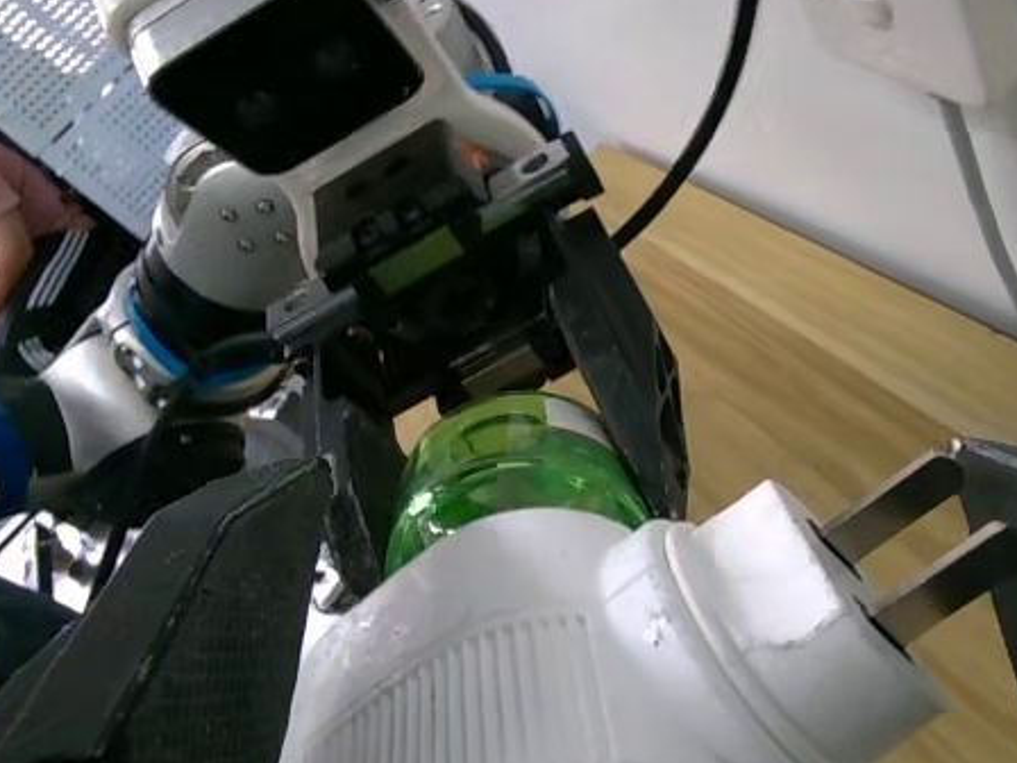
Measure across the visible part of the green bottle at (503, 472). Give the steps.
Physical size ~ 3.6 cm
Edge pixels: (401, 492), (616, 452)
Size in the image = sqrt((616 - 401)**2 + (492 - 452)**2) = 219 px
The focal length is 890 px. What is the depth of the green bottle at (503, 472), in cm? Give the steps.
Depth = focal length * physical size / size in the image = 890 * 3.6 / 219 = 14.6 cm
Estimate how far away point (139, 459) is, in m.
0.340
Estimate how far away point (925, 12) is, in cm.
26.4
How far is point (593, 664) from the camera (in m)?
0.083
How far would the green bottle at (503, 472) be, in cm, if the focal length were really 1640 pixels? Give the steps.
Depth = focal length * physical size / size in the image = 1640 * 3.6 / 219 = 27.0 cm
